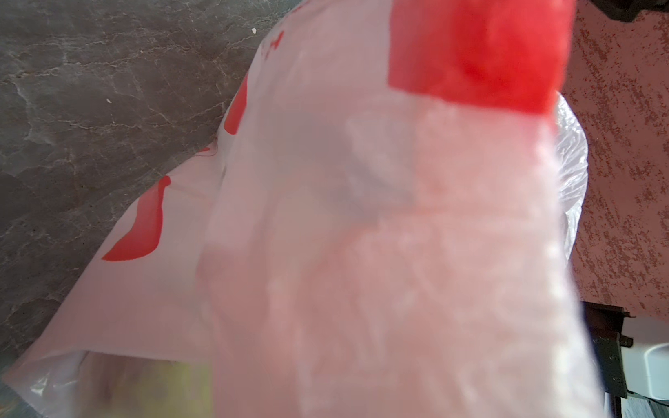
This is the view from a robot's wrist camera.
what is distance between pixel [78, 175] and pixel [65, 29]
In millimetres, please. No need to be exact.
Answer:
111
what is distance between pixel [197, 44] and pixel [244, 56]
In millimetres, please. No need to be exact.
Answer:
48
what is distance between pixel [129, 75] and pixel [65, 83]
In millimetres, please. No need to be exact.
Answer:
42
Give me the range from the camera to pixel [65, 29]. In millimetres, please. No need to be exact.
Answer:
197
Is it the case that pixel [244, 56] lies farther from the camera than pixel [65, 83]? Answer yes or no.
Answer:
yes
